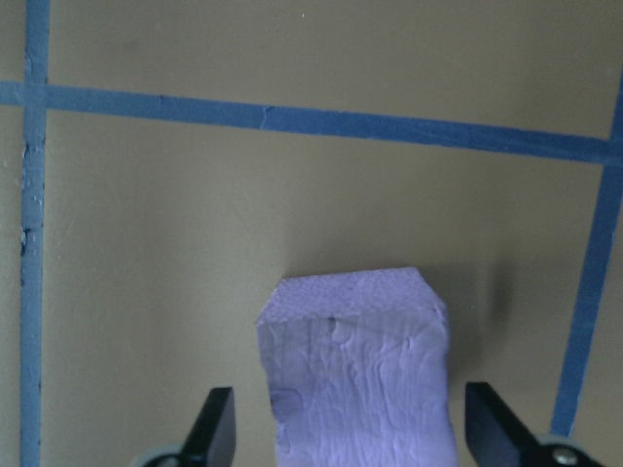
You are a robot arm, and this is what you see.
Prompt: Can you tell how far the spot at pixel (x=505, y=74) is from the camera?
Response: roughly 17.4 cm

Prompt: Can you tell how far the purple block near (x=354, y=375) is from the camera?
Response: roughly 13.4 cm

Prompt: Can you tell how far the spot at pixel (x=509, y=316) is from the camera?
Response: roughly 18.9 cm

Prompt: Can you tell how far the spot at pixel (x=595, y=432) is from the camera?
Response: roughly 19.5 cm

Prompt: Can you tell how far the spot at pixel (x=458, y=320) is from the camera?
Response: roughly 19.0 cm

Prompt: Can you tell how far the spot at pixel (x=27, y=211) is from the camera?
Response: roughly 19.0 cm

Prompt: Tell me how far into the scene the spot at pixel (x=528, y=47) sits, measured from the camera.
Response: roughly 17.2 cm

